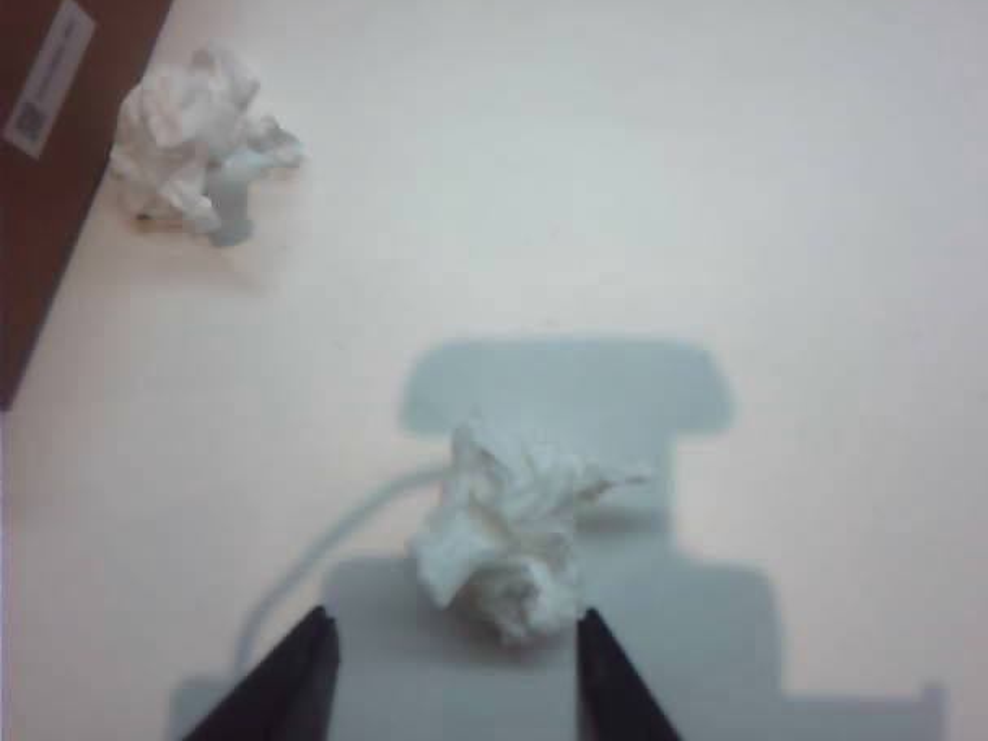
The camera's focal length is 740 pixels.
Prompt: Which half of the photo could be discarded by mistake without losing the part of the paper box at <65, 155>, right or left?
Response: right

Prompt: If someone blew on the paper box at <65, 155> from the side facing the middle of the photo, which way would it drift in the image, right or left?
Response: left

